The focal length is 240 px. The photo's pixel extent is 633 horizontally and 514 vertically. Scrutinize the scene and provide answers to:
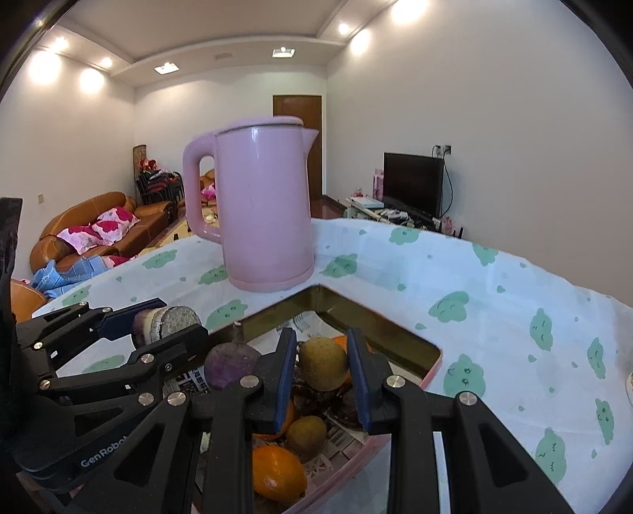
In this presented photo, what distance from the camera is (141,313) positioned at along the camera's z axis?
0.410ft

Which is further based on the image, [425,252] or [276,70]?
[276,70]

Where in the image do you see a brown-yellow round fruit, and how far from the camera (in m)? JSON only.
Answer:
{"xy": [323, 362], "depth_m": 0.106}

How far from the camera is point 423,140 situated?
1.651 meters

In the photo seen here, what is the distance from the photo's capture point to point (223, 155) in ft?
0.867

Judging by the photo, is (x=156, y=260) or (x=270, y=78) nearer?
(x=156, y=260)

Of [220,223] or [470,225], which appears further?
[470,225]

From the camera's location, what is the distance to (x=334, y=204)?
12.571ft

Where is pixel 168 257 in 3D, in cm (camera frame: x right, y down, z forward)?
(-26.9, -2.6, 37.3)

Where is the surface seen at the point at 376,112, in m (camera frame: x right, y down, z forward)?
(0.619, -1.766, 2.212)

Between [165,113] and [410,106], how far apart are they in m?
3.921

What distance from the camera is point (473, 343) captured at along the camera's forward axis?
224mm

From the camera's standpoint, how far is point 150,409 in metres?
0.064

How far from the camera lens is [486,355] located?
205mm

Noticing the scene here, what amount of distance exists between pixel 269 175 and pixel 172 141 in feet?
14.436

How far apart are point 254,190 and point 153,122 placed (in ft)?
15.185

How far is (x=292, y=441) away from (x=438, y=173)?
1.736 metres

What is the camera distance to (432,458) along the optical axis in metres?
0.042
